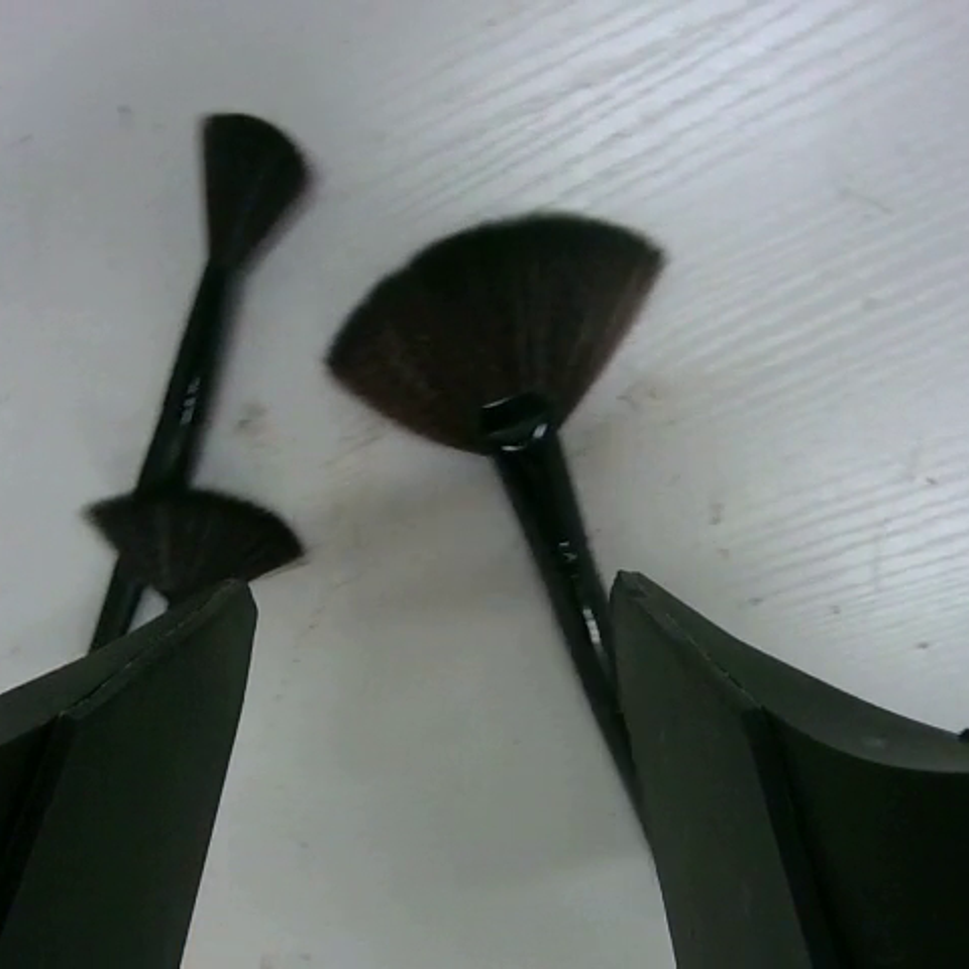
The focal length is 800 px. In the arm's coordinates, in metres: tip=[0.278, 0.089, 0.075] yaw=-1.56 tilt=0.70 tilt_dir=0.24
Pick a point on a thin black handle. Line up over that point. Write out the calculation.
Thin black handle: at (519, 424)
Going straight down, the gripper lands at: (477, 525)
Gap right in the picture ~ 0.011 m
Gap up in the picture ~ 0.026 m
Picture right, in the arm's axes = (cos(yaw), sin(yaw)) = (cos(-1.56), sin(-1.56)) = (0.011, -1.000)
Picture up, in the arm's axes = (-sin(yaw), cos(yaw)) = (1.000, 0.011)
Move = gap right * picture right + gap up * picture up = 0.011 * (0.011, -1.000) + 0.026 * (1.000, 0.011) = (0.026, -0.011) m
New position = tip + move = (0.278, 0.089) + (0.026, -0.011) = (0.304, 0.078) m
Length of the move = sqrt(0.026**2 + (-0.011)**2) = 0.028 m
Lined up to begin with (within 0.02 m)? 0.028 >= 0.02, so no
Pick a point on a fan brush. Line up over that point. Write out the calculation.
Fan brush: at (192, 540)
Going straight down, the gripper lands at: (477, 525)
Gap right in the picture ~ -0.074 m
Gap up in the picture ~ -0.005 m
Picture right, in the arm's axes = (cos(yaw), sin(yaw)) = (cos(-1.56), sin(-1.56)) = (0.011, -1.000)
Picture up, in the arm's axes = (-sin(yaw), cos(yaw)) = (1.000, 0.011)
Move = gap right * picture right + gap up * picture up = -0.074 * (0.011, -1.000) + (-0.005) * (1.000, 0.011) = (-0.006, 0.074) m
New position = tip + move = (0.278, 0.089) + (-0.006, 0.074) = (0.272, 0.163) m
Length of the move = sqrt((-0.006)**2 + 0.074**2) = 0.074 m
Lined up to begin with (within 0.02 m)? 0.074 >= 0.02, so no
